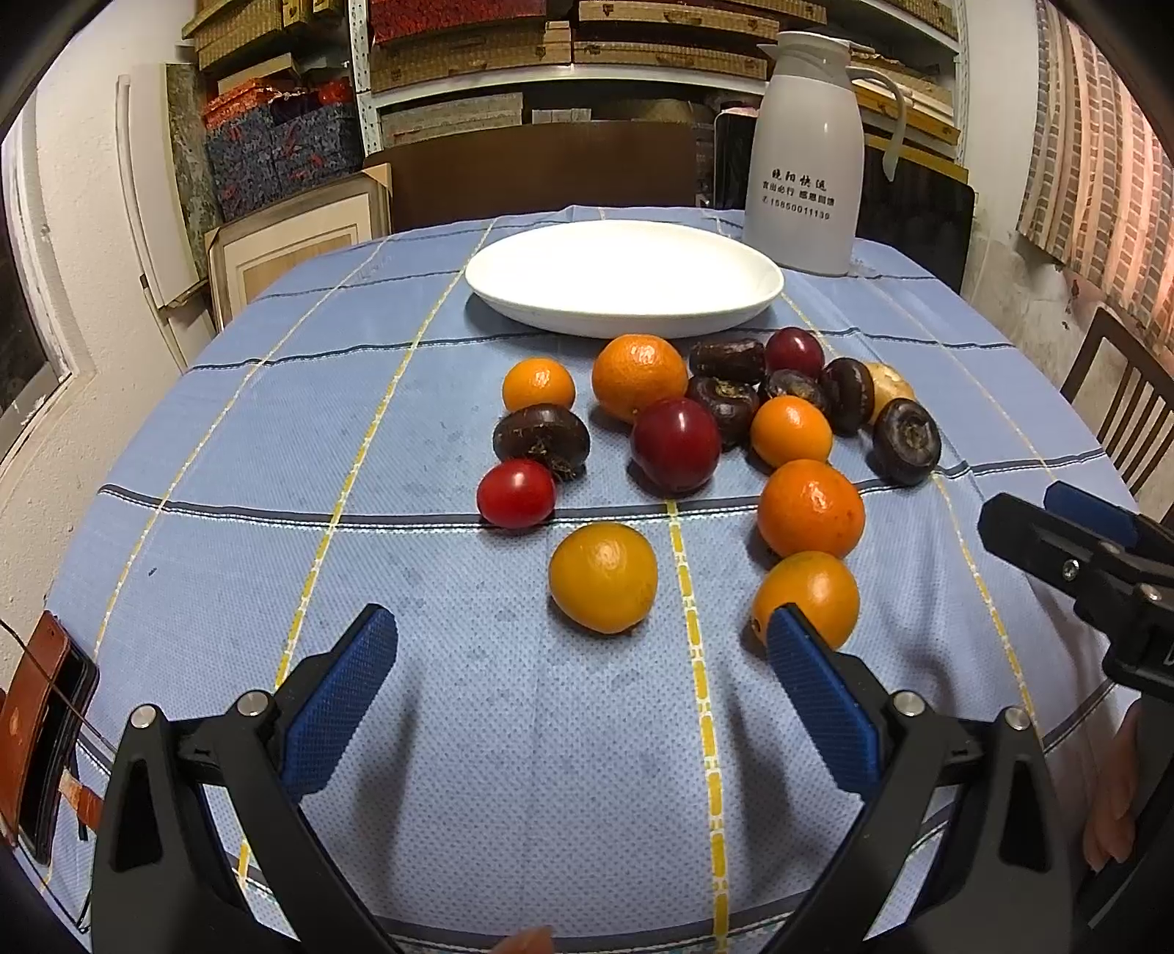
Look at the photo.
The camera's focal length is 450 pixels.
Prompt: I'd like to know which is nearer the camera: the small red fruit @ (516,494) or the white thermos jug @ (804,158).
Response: small red fruit

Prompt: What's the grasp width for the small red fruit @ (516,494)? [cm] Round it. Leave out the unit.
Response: 3

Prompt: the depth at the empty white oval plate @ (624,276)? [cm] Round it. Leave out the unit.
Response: 37

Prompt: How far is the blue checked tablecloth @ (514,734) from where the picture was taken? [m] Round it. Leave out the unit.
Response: 0.13

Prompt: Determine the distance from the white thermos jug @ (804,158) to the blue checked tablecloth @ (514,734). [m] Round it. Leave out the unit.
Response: 0.54

